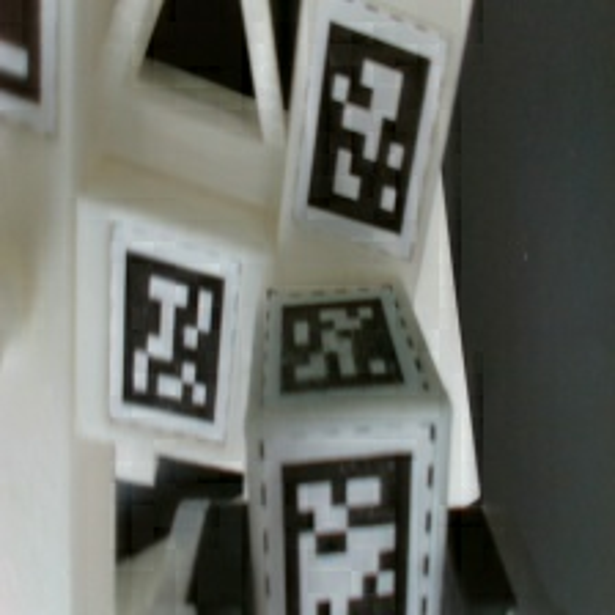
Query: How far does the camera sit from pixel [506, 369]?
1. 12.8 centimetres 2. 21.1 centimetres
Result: 2. 21.1 centimetres
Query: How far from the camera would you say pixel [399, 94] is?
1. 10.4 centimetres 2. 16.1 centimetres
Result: 1. 10.4 centimetres
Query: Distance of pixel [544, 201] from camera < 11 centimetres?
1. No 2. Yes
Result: 1. No
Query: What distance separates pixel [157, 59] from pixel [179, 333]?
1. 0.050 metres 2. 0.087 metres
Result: 2. 0.087 metres
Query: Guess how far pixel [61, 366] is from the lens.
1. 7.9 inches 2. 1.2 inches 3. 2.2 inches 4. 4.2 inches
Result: 4. 4.2 inches
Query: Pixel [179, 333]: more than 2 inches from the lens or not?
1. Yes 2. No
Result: 1. Yes
